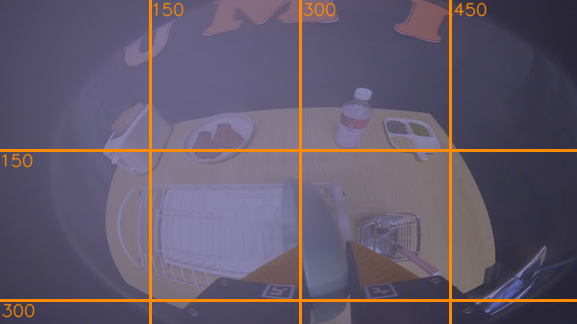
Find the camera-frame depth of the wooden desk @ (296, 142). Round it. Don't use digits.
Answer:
forty-six centimetres
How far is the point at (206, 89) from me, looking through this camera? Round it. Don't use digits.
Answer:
fifty-two centimetres
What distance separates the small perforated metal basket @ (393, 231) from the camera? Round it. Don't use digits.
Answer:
twenty-nine centimetres
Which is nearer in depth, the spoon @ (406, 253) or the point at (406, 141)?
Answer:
the spoon @ (406, 253)
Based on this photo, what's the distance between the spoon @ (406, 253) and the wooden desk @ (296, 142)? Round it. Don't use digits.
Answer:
thirty-six centimetres
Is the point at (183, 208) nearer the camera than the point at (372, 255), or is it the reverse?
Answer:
the point at (372, 255)
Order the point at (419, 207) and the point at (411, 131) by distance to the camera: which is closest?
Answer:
the point at (419, 207)
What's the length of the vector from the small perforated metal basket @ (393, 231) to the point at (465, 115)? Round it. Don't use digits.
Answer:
sixty-seven centimetres
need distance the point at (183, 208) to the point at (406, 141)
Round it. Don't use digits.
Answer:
fifty-seven centimetres
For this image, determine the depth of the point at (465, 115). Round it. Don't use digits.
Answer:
fifty centimetres
